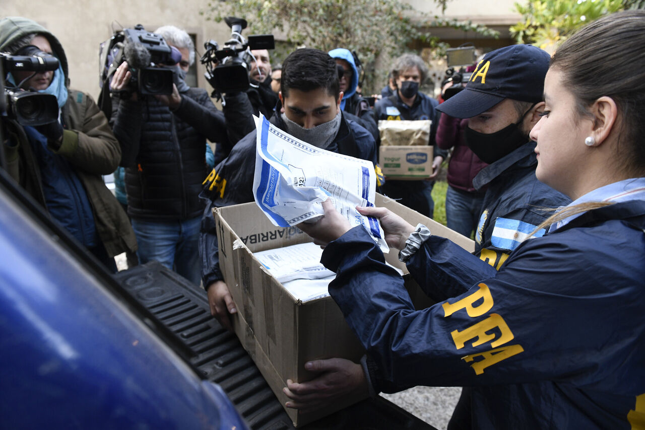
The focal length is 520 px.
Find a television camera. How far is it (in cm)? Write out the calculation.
Pixel: (139, 60)
Edges: (101, 44), (172, 74)
Span in pixels = √((172 - 101)² + (74 - 44)²) = 77 px
Actual span ≈ 28.5 cm
Distance from the camera = focal length × actual span / span in pixels = 520 × 28.5 / 77 = 192.5 cm
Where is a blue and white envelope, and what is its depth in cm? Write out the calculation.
Pixel: (311, 181)
Edges: (255, 156), (382, 229)
Span in pixels = √((382 - 255)² + (229 - 156)²) = 146 px
Actual span ≈ 31.0 cm
Distance from the camera = focal length × actual span / span in pixels = 520 × 31.0 / 146 = 110.4 cm
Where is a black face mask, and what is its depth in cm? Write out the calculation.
Pixel: (496, 141)
Edges: (470, 149), (523, 133)
Span in pixels = √((523 - 470)² + (149 - 133)²) = 55 px
Actual span ≈ 13.5 cm
Distance from the camera = focal length × actual span / span in pixels = 520 × 13.5 / 55 = 127.6 cm
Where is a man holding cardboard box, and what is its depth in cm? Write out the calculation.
Pixel: (297, 120)
Edges: (202, 278), (335, 64)
Span in pixels = √((335 - 202)² + (278 - 64)²) = 252 px
Actual span ≈ 77.3 cm
Distance from the camera = focal length × actual span / span in pixels = 520 × 77.3 / 252 = 159.5 cm
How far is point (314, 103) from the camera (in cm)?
159.0
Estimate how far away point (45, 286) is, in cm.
60.4
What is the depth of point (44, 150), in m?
1.75
